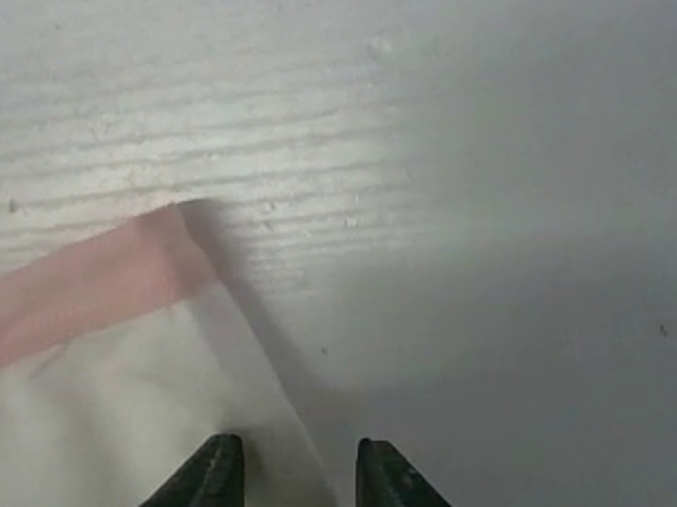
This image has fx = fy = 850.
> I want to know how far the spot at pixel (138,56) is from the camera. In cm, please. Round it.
15 centimeters
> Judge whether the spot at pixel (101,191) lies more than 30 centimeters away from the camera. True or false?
false
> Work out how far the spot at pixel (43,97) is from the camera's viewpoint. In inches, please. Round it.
6 inches
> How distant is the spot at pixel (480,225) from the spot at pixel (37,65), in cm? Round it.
9 centimeters
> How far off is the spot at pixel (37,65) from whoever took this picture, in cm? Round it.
16 centimeters
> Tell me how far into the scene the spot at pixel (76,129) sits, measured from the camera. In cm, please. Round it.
16 centimeters
